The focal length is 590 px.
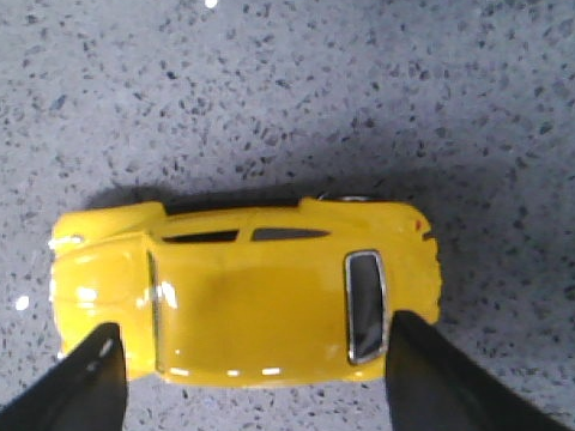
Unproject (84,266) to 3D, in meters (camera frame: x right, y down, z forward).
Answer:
(-0.053, 0.013, 0.152)

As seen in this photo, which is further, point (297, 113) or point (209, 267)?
point (297, 113)

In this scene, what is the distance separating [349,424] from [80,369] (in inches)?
4.11

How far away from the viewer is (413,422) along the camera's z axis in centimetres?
10.2

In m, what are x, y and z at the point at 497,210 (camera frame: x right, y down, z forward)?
(0.057, -0.002, 0.164)

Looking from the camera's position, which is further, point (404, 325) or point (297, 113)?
point (297, 113)

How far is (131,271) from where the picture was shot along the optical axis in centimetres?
14.7

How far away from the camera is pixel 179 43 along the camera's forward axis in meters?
0.166

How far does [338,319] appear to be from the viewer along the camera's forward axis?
0.450 feet

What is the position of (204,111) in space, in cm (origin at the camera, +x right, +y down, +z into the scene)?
(-2.4, -3.0, 16.8)

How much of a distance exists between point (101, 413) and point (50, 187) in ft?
0.326

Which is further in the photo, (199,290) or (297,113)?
(297,113)

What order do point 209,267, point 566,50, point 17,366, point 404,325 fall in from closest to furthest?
point 404,325, point 209,267, point 566,50, point 17,366

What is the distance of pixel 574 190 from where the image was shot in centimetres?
16.2

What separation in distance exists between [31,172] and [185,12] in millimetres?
66

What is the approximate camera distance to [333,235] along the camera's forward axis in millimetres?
141

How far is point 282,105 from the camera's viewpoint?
0.166m

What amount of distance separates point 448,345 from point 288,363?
0.155ft

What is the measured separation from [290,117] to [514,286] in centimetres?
7.7

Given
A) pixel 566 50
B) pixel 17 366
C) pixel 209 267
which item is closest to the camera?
pixel 209 267

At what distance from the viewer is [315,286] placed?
0.447 feet

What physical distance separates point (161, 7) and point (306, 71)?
4.5 cm

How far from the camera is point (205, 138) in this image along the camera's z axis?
16.9 centimetres
